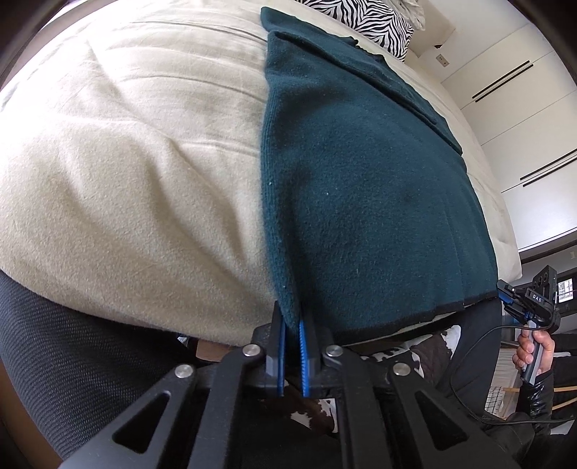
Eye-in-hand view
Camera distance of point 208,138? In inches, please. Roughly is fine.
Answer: I'd estimate 5 inches.
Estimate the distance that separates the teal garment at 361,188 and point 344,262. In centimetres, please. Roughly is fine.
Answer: About 6 centimetres.
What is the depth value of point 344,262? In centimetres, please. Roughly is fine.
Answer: 13 centimetres.
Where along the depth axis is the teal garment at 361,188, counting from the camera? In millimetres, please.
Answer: It's about 155 millimetres away.
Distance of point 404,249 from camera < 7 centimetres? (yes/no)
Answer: No
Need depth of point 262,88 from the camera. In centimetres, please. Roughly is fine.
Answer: The camera is 15 centimetres from point 262,88.
